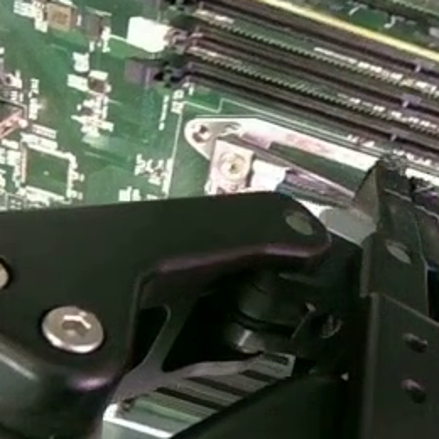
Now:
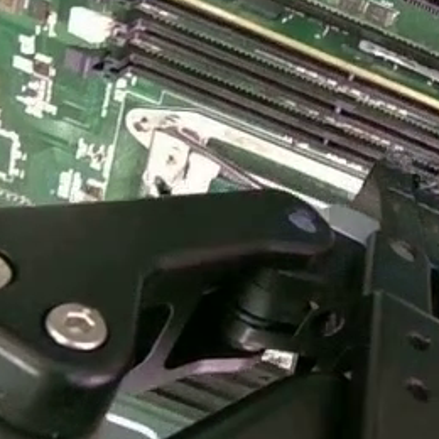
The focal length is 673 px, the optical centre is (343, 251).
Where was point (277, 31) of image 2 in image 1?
[347, 22]
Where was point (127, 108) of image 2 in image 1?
[185, 120]
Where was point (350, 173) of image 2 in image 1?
[420, 169]
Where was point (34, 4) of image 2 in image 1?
[87, 20]
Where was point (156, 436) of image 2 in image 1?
out of view
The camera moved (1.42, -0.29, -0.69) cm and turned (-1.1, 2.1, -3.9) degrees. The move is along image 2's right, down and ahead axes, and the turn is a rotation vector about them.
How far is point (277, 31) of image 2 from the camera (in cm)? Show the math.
In image 1: (347, 22)
Lens distortion: small
Without the rotation = (347, 22) rotated by (1.1, -2.1, 3.9) degrees = (338, 7)
Disparity in x = 338 - 277 = 61 px
Pixels from centre = 338 - 343 = -5 px
Depth = (focal length * move right - pixels from centre * move ahead) / disparity = (673 * 1.42 - (-5) * (-0.69)) / 61 = (955.66 - 3.45) / 61 = 952.21 / 61 = 15.6 cm
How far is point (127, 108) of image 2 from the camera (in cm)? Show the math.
In image 1: (185, 120)
Lens distortion: small
Without the rotation = (185, 120) rotated by (1.1, -2.1, 3.9) degrees = (168, 94)
Disparity in x = 168 - 127 = 41 px
Pixels from centre = 168 - 343 = -175 px
Depth = (focal length * move right - pixels from centre * move ahead) / disparity = (673 * 1.42 - (-175) * (-0.69)) / 41 = (955.66 - 120.75) / 41 = 834.91 / 41 = 20.4 cm
